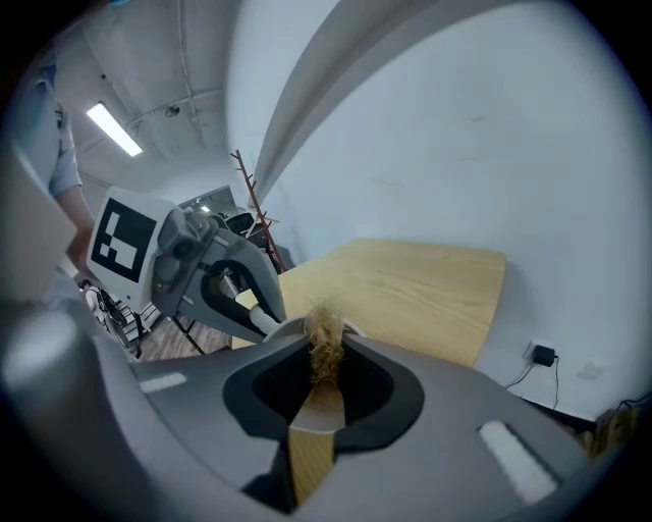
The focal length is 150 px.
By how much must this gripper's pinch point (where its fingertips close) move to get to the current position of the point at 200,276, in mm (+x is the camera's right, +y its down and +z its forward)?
(-109, -36, 9)

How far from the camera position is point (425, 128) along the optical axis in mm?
301

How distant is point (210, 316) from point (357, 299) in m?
0.272

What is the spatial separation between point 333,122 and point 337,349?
76.8 centimetres

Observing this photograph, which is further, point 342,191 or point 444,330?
point 342,191

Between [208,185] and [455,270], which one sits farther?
[208,185]

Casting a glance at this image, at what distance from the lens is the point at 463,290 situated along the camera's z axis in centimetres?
23.2

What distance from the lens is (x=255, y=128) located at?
0.816 meters

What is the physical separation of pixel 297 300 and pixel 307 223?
2.901 ft

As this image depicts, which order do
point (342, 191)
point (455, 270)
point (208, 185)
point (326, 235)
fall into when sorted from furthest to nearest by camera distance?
point (208, 185), point (326, 235), point (342, 191), point (455, 270)

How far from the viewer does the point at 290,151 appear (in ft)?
2.932

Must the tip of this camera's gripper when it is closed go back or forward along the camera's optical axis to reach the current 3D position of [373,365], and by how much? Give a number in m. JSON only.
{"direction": "back", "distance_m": 0.041}

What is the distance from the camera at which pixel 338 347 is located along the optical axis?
87 mm

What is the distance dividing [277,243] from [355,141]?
2094 millimetres

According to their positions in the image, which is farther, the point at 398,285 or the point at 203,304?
the point at 398,285

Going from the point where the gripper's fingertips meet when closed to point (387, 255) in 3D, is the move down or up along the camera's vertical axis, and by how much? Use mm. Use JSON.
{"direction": "up", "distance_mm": 60}

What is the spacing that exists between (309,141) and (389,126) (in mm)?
493

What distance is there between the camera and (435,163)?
333 mm

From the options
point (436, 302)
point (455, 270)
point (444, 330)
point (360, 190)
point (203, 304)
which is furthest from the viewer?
point (360, 190)

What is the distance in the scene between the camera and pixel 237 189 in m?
2.790

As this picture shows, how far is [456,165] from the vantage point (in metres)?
0.291

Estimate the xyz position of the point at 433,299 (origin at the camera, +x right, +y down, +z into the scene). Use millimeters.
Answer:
(194, 77, 245)

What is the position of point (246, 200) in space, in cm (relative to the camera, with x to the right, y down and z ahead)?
(-154.4, -108.2, 260.3)

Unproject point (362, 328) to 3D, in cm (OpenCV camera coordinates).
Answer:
(5.9, 12.2, 24.5)

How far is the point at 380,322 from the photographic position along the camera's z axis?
0.245 metres

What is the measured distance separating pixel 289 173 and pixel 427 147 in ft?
3.149

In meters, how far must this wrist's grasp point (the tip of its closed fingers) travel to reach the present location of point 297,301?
0.296
